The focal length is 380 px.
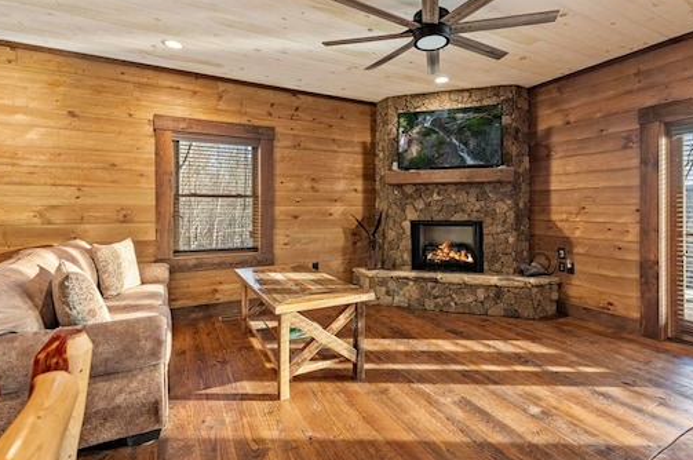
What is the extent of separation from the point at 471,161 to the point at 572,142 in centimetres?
105

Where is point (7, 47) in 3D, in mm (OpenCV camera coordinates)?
(-2974, -1610, 3384)

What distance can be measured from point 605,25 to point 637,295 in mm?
2413

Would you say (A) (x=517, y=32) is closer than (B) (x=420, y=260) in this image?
Yes

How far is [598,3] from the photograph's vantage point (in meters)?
2.57

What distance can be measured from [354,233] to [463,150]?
176 cm

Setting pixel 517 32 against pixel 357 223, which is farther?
pixel 357 223

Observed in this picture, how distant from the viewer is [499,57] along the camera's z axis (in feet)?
9.05

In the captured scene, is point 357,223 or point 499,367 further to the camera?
point 357,223

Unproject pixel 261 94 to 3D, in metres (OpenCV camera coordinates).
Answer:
(-1.00, -1.60, 4.47)

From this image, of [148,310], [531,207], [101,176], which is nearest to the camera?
[148,310]

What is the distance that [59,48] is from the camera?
3523mm

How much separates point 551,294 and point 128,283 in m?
4.16

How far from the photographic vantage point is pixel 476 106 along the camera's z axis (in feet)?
14.6

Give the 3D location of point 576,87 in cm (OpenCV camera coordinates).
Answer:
(245, -152, 394)

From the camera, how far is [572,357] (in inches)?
119

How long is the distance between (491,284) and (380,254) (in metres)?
1.44

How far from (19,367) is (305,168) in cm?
345

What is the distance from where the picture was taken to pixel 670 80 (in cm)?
317

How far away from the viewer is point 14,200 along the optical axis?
3.48 metres

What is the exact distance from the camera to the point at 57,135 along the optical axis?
11.8 feet

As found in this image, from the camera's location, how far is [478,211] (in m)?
4.50

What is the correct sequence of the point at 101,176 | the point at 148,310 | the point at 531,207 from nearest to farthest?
the point at 148,310, the point at 101,176, the point at 531,207
